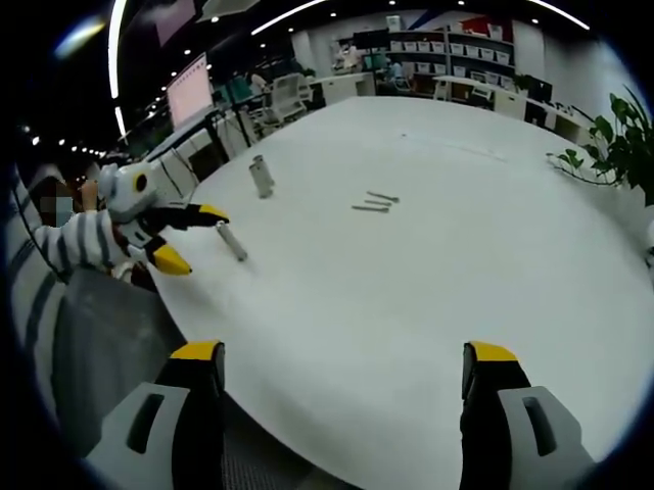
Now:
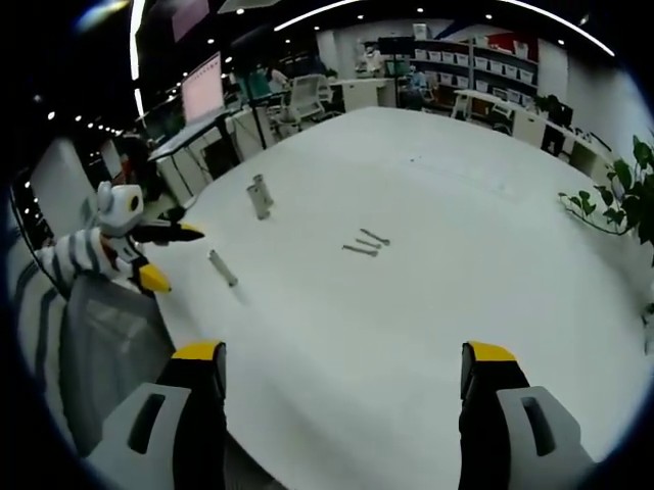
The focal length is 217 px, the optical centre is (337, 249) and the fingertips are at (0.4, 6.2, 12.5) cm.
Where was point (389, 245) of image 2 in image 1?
[399, 202]
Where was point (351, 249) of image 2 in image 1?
[360, 208]
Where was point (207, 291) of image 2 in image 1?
[215, 270]
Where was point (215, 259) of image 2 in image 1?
[224, 233]
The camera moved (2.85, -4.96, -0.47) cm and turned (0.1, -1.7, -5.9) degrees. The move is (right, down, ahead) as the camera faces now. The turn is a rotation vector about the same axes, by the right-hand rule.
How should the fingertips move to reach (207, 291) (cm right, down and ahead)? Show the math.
Same point in image 1: (215, 270)
Lens distortion: too large to triangulate
Estimated depth ≈ 28.1 cm
Right of the camera ≈ -19.5 cm
Down from the camera ≈ 6.3 cm
From the fingertips = (right, down, depth) - fingertips = (-19.5, 6.3, 28.1) - (0.4, 6.2, 12.5) = (-19.9, 0.1, 15.6) cm
Would closing now pinch that exact spot? no
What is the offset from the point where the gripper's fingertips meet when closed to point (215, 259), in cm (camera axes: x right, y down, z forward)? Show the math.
Same point in image 1: (224, 233)
Lens distortion: too large to triangulate
Estimated depth ≈ 24.6 cm
Right of the camera ≈ -15.6 cm
Down from the camera ≈ 1.3 cm
From the fingertips = (right, down, depth) - fingertips = (-15.6, 1.3, 24.6) - (0.4, 6.2, 12.5) = (-16.0, -4.9, 12.1) cm
Would closing now pinch that exact spot? no
